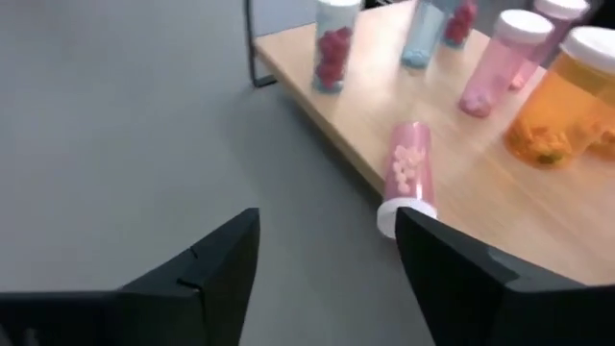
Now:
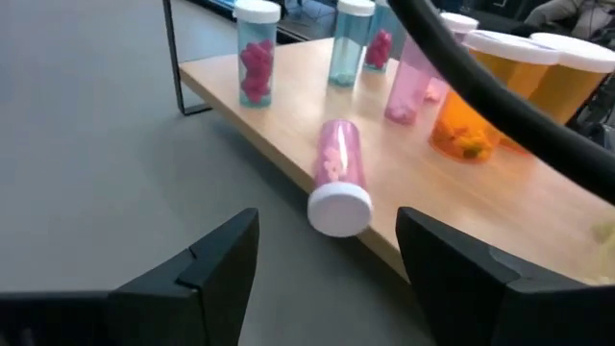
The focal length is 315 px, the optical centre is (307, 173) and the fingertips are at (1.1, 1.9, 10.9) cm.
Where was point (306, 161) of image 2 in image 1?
[375, 159]
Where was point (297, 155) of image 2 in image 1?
[368, 151]
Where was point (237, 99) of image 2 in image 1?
[311, 82]
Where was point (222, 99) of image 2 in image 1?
[296, 81]
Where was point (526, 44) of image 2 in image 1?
out of view
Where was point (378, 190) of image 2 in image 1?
[443, 194]
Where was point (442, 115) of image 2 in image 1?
[522, 114]
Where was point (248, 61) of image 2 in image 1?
[325, 49]
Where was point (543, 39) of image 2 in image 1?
out of view
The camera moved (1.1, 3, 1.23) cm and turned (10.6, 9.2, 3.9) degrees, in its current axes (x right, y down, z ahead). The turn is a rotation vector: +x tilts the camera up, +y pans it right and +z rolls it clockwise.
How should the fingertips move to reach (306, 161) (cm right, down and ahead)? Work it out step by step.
Match in image 1: (375, 159)
Lens distortion: small
Corrected for the turn = (375, 159) rotated by (-10.6, -9.2, -3.9) degrees = (325, 214)
Shift in y = 214 - 161 = 53 px
Pixels from centre = 214 - 173 = 41 px
Depth = (focal length * move down - pixels from centre * move ahead) / shift = (315 * 3 - 41 * 1.23) / 53 = (945 - 50.43) / 53 = 894.57 / 53 = 16.9 cm
Right of the camera = (x - centre x) * depth / focal length = (306 - 307) * 16.9 / 315 = -0.1 cm
Down from the camera = (y - centre y) * depth / focal length = (161 - 173) * 16.9 / 315 = -0.6 cm
From the fingertips = (right, down, depth) - fingertips = (-0.1, -0.6, 16.9) - (1.1, 1.9, 10.9) = (-1.2, -2.5, 6.0) cm
Between the fingers? no
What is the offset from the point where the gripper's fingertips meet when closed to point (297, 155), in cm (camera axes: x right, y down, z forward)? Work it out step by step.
Match in image 1: (368, 151)
Lens distortion: small
Corrected for the turn = (368, 151) rotated by (-10.6, -9.2, -3.9) degrees = (317, 207)
Shift in y = 207 - 155 = 52 px
Pixels from centre = 207 - 173 = 34 px
Depth = (focal length * move down - pixels from centre * move ahead) / shift = (315 * 3 - 34 * 1.23) / 52 = (945 - 41.82) / 52 = 903.18 / 52 = 17.4 cm
Right of the camera = (x - centre x) * depth / focal length = (297 - 307) * 17.4 / 315 = -0.6 cm
Down from the camera = (y - centre y) * depth / focal length = (155 - 173) * 17.4 / 315 = -1.0 cm
From the fingertips = (right, down, depth) - fingertips = (-0.6, -1.0, 17.4) - (1.1, 1.9, 10.9) = (-1.7, -2.9, 6.5) cm
Between the fingers? no
